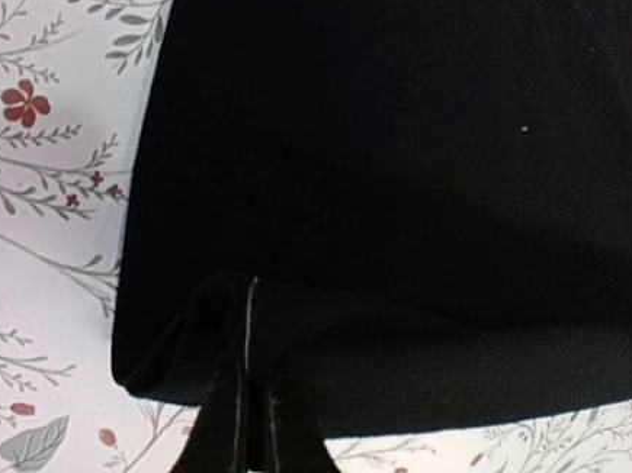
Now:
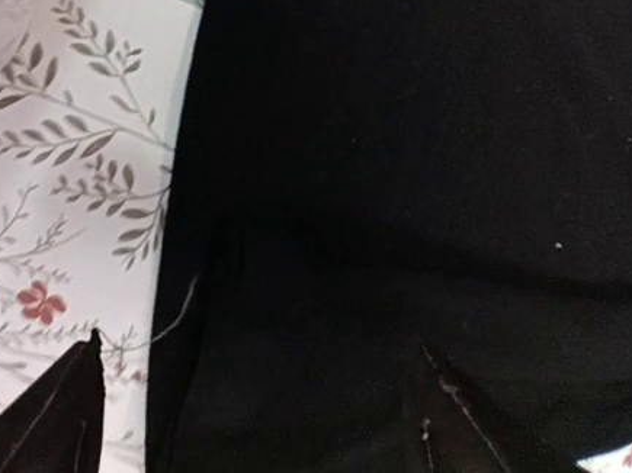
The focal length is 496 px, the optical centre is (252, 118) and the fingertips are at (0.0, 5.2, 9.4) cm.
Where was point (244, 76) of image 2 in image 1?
out of view
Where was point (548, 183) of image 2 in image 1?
[517, 68]
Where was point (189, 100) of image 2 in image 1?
out of view
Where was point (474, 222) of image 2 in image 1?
[449, 85]
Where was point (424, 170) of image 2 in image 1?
[406, 25]
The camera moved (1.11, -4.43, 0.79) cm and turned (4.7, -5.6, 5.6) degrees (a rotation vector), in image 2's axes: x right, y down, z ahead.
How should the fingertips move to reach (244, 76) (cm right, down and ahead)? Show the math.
In image 1: out of view, so can't triangulate
Depth ≈ 15.6 cm
Right of the camera = (x - centre x) · depth / focal length = (244 - 252) · 15.6 / 496 = -0.3 cm
Down from the camera = (y - centre y) · depth / focal length = (76 - 118) · 15.6 / 496 = -1.3 cm
From the fingertips = (right, down, depth) - fingertips = (-0.3, -1.3, 15.6) - (0.0, 5.2, 9.4) = (-0.3, -6.5, 6.2) cm
Would closing now pinch that exact spot? no
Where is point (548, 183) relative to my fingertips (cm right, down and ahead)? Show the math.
In image 1: (517, 68)
Lens distortion: too large to triangulate
Depth ≈ 17.3 cm
Right of the camera ≈ 11.8 cm
Down from the camera ≈ 2.6 cm
From the fingertips = (right, down, depth) - fingertips = (11.8, 2.6, 17.3) - (0.0, 5.2, 9.4) = (11.8, -2.6, 7.9) cm
Would closing now pinch that exact spot? no
